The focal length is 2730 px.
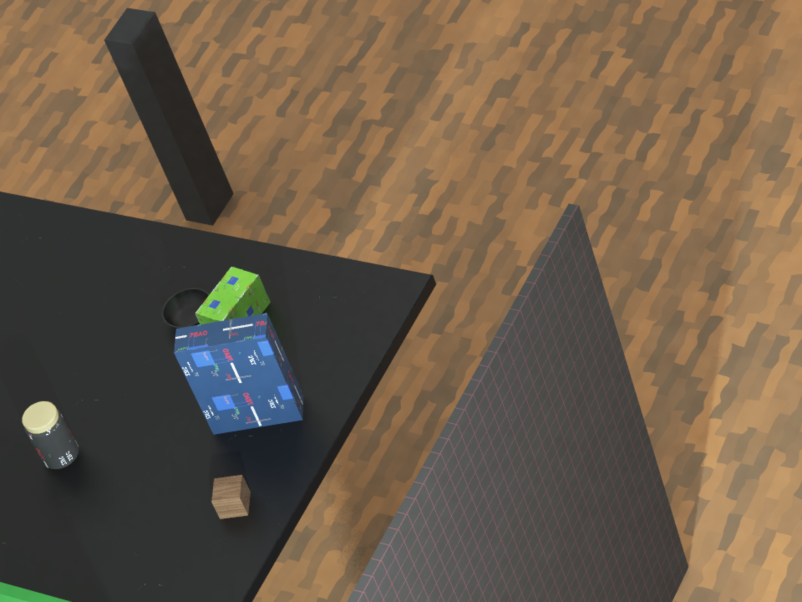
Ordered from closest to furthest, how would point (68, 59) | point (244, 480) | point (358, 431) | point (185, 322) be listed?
point (244, 480)
point (185, 322)
point (358, 431)
point (68, 59)

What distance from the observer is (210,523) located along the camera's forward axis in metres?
4.720

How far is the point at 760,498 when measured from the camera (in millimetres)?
5452

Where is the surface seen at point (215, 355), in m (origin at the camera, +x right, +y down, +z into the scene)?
(-0.320, 0.094, 4.701)

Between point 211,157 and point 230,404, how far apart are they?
1.628 metres

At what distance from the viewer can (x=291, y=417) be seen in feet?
15.815

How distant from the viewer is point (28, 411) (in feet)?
15.899

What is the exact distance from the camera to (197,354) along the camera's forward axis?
4698 mm

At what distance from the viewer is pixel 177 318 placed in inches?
199.60

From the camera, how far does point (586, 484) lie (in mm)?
4874

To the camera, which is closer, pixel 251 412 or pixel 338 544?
pixel 251 412

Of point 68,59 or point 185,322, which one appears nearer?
point 185,322

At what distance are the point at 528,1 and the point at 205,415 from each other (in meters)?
2.149

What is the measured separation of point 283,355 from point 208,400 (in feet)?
0.510

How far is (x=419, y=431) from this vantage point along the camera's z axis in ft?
19.042

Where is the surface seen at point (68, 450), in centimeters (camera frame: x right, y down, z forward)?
(-59.5, 26.6, 487.3)

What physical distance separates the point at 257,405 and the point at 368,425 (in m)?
1.072

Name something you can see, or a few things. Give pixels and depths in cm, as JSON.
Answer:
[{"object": "cube", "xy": [230, 497], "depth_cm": 467.9}, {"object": "box", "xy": [234, 298], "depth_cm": 496.3}]
